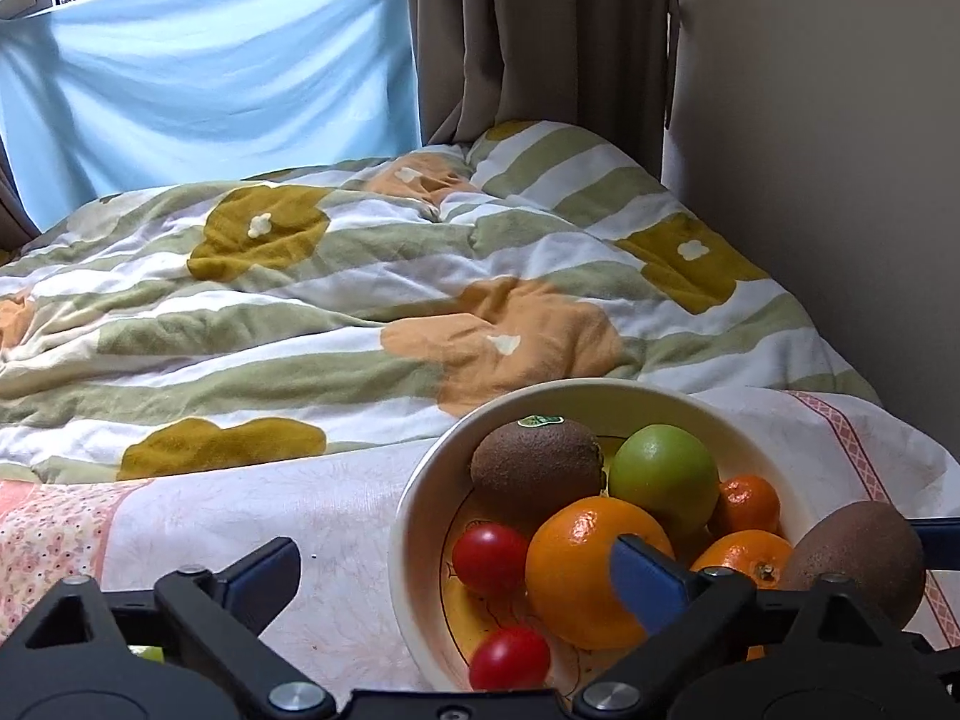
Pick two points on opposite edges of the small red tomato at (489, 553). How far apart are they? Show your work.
Actual span ≈ 3.1 cm
Opposite edges: (484, 595), (493, 523)
Apparent span = √((493 − 484)² + (595 − 523)²) = 73 px
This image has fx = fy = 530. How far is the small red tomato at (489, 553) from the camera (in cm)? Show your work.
Distance from the camera = focal length × actual span ÷ apparent span = 530 × 3.1 ÷ 73 = 22.5 cm
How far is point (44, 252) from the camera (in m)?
0.895
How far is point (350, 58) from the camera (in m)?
1.085
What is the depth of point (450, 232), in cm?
73.9
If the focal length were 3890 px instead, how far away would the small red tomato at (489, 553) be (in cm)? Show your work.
Distance from the camera = focal length × actual span ÷ apparent span = 3890 × 3.1 ÷ 73 = 165.2 cm
